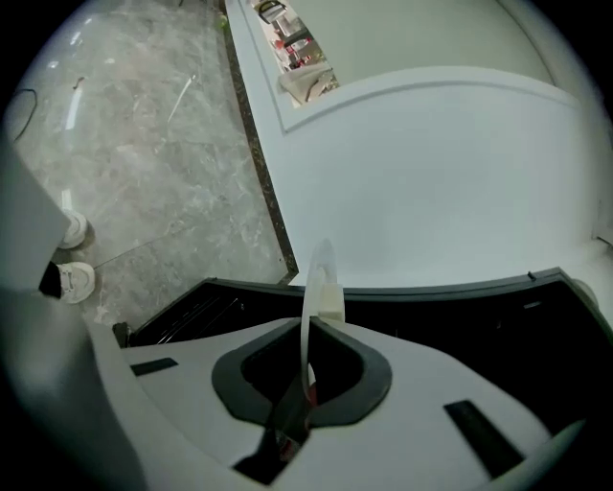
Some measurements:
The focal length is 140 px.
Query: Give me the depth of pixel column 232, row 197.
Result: 714 mm, roughly.
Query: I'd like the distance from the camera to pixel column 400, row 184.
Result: Its depth is about 561 mm.
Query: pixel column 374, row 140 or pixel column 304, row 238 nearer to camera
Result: Pixel column 374, row 140 is the nearer one.
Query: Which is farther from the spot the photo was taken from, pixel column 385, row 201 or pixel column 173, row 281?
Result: Pixel column 385, row 201 is farther.
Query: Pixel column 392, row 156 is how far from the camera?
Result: Pixel column 392, row 156 sits about 532 mm away.
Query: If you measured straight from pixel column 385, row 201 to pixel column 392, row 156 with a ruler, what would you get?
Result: About 211 mm, straight-line.
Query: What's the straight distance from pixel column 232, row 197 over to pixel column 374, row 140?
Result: roughly 768 mm
